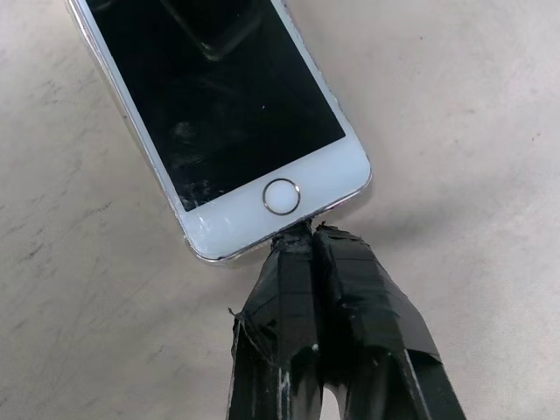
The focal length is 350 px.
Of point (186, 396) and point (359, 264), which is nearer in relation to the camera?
point (359, 264)

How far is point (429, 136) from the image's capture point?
0.391 feet

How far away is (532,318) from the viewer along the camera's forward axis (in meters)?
0.116

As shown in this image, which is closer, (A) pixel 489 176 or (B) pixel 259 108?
(B) pixel 259 108

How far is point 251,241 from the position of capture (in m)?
0.096

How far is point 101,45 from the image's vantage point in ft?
0.329

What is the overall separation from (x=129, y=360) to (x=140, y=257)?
1.15 inches

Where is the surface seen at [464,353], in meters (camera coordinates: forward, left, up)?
(0.112, -0.061, -0.048)

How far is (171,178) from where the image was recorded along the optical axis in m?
0.096

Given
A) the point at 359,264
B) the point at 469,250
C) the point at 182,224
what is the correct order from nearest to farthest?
the point at 359,264, the point at 182,224, the point at 469,250

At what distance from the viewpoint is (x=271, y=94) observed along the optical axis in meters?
0.100

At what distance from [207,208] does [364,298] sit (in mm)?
51

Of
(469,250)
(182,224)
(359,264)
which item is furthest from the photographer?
(469,250)

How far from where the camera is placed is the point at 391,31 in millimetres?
120

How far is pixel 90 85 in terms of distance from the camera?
0.347ft

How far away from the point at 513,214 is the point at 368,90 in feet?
0.219

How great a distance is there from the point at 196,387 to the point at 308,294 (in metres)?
0.057

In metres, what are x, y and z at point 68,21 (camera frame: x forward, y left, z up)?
(0.108, 0.066, 0.059)

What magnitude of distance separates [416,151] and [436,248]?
0.109 feet

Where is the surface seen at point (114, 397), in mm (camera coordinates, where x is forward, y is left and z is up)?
(97, 46, -54)

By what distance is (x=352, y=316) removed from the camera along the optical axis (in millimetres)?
60

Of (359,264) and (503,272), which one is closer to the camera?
(359,264)

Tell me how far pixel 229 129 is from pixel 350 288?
56mm
